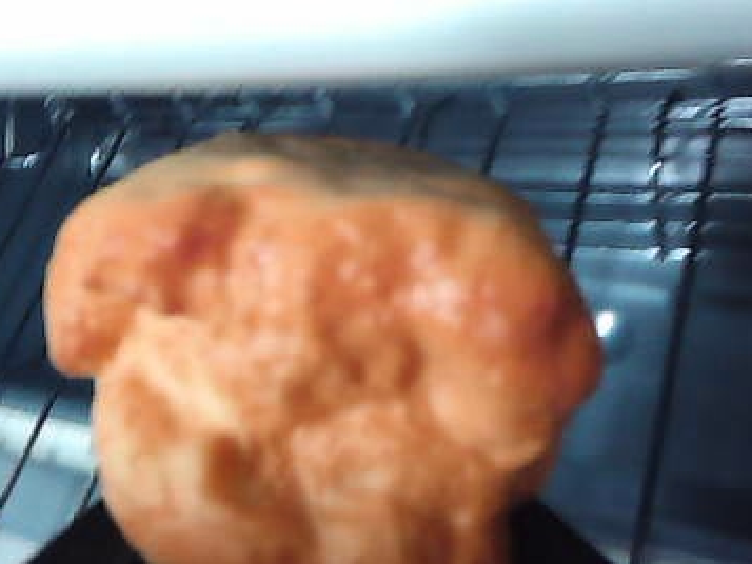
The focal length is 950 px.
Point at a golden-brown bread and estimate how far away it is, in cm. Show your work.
Location: (331, 335)
Edges: (46, 281), (541, 485)
Apparent size = sqrt((541 - 46)^2 + (485 - 281)^2) = 535 px
Actual size: about 4.5 cm
Depth = focal length * actual size / apparent size = 950 * 4.5 / 535 = 8.0 cm
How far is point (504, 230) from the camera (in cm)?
7.8
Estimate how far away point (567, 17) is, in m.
0.064
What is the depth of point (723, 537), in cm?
22.2
